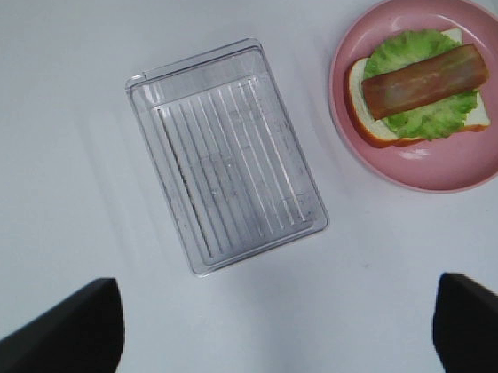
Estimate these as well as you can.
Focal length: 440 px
### left shift needed to align gripper with the sandwich?
No.

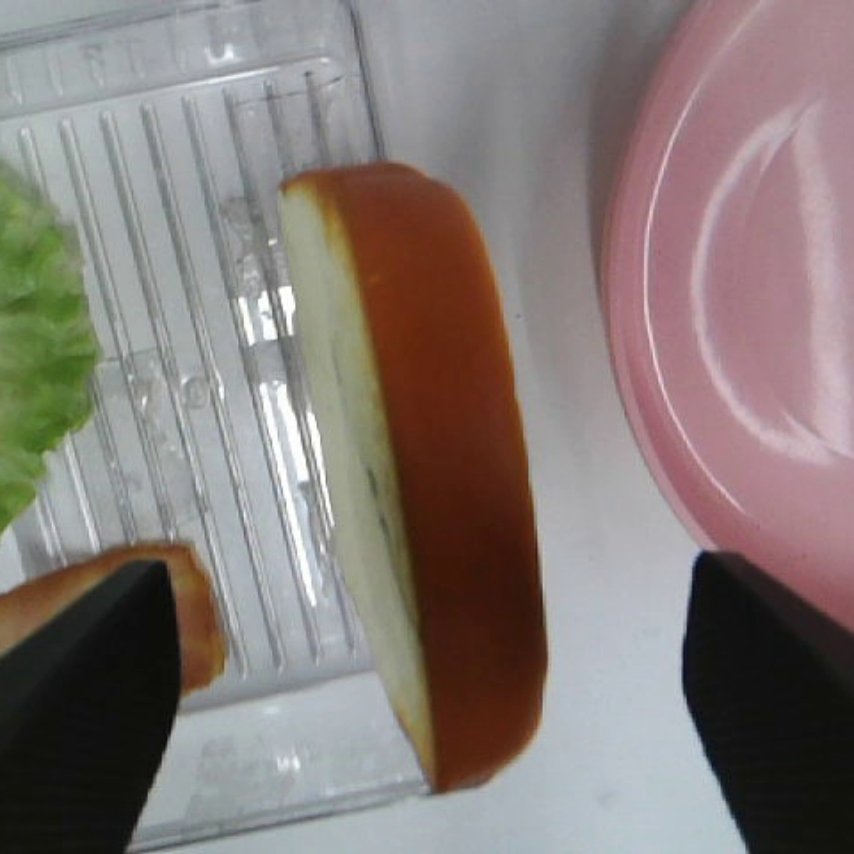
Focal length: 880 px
### left shift needed to align gripper with the round pink plate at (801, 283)?
No.

